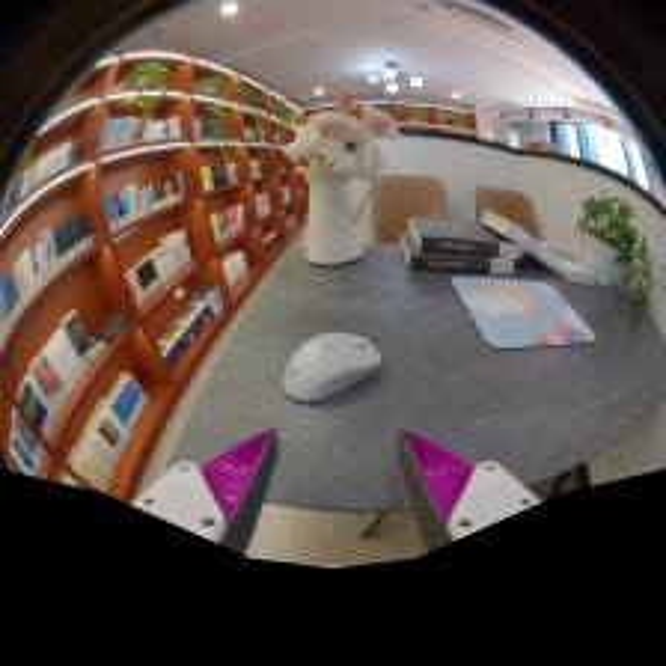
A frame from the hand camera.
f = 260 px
[INFO] the mouse at (325, 367) width (real) (cm): 6.1
[INFO] approx. length of the mouse at (325, 367) (cm): 10.4
[INFO] the mouse at (325, 367) range from camera (cm): 24.9
